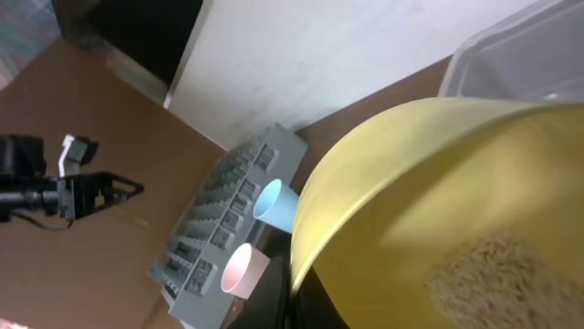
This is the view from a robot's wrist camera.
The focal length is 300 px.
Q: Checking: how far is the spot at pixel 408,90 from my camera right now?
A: 52 centimeters
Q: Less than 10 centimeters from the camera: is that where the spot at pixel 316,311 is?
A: yep
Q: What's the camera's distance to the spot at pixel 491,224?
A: 12 centimeters
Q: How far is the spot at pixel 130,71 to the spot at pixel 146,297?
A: 82 centimeters
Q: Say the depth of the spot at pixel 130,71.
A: 110 centimeters
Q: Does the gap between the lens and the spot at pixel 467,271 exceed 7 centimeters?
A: yep
